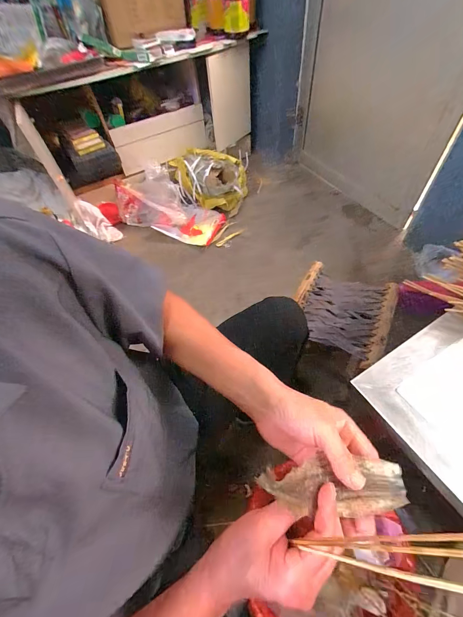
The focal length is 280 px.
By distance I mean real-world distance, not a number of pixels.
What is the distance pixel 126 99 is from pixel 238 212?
675 mm

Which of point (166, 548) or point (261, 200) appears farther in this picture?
point (261, 200)

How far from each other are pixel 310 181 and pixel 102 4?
3.619 feet

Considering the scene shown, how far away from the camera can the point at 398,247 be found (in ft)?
3.733

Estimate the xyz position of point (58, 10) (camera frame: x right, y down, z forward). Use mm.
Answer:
(-638, -1102, 1019)

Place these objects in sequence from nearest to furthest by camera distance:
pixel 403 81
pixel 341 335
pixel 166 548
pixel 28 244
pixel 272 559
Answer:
pixel 28 244 < pixel 272 559 < pixel 166 548 < pixel 341 335 < pixel 403 81

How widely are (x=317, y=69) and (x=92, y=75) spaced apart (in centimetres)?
106.3

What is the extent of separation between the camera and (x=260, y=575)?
22.8cm

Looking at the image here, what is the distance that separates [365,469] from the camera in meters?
0.278

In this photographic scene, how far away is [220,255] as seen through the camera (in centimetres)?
122.6

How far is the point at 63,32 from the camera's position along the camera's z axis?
1.060 meters

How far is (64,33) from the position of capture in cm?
105.8

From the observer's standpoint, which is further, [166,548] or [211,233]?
[211,233]

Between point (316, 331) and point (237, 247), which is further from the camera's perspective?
point (237, 247)

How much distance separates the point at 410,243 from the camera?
44.05 inches

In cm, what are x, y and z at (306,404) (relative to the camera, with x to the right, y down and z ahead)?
(7.9, 10.3, 29.3)

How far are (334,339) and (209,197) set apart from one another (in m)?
0.928

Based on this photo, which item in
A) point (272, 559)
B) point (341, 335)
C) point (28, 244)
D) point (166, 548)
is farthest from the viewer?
point (341, 335)

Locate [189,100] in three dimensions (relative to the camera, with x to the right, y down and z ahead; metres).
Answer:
(-0.196, -0.967, 1.284)

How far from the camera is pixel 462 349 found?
37.2 centimetres

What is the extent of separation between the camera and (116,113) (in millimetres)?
1227

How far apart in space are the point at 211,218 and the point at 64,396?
1.170 meters

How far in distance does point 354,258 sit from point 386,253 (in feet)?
0.411
